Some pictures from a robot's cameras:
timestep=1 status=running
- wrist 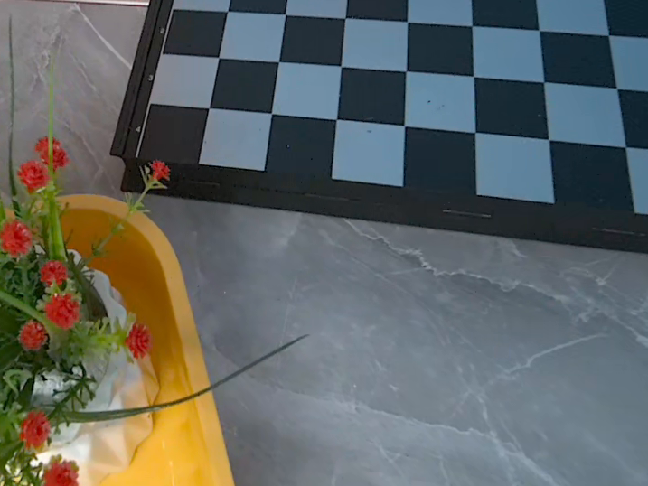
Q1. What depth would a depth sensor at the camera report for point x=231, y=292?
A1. 33.9 cm

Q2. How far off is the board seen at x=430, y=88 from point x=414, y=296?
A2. 10.9 cm

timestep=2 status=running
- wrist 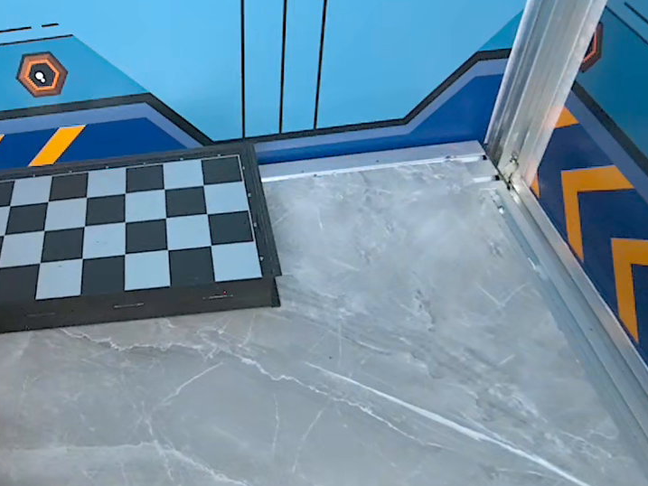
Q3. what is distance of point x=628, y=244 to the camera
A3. 57.7 cm

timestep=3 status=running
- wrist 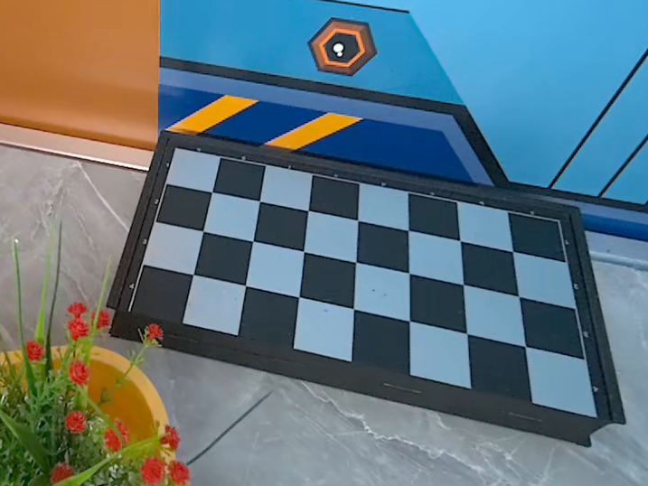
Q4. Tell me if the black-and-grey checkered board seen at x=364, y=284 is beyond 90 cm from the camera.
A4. no

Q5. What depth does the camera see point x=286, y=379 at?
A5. 41.9 cm

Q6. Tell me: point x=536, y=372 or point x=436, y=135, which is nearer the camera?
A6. point x=536, y=372

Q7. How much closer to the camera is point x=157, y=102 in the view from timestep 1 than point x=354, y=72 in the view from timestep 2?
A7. 26.8 cm

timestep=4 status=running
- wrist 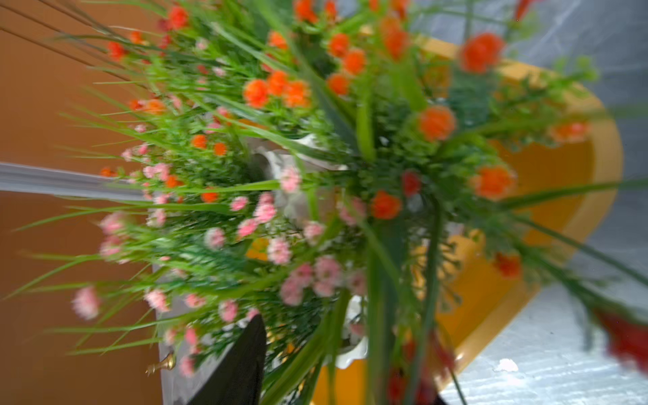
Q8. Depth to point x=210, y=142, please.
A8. 14.7 cm

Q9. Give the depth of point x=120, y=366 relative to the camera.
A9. 50.6 cm

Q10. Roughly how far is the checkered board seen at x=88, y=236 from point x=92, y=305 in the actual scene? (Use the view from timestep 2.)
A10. 6.3 cm

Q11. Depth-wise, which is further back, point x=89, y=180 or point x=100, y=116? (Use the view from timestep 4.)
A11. point x=89, y=180

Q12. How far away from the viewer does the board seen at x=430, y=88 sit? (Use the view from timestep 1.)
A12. 36.6 cm

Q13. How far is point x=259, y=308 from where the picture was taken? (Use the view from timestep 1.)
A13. 33.7 cm

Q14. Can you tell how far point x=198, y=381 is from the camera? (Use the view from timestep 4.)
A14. 40.5 cm

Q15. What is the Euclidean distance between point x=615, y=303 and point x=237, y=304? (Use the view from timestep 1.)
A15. 19.4 cm

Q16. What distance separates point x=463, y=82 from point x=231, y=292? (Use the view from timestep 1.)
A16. 16.8 cm

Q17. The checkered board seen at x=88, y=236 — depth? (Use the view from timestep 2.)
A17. 48.6 cm

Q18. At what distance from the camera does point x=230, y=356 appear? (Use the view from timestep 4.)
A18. 7.1 cm

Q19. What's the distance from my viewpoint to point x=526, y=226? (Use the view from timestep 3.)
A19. 49.4 cm

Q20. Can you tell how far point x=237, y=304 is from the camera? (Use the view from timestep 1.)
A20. 33.7 cm

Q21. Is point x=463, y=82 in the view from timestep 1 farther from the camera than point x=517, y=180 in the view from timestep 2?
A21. no

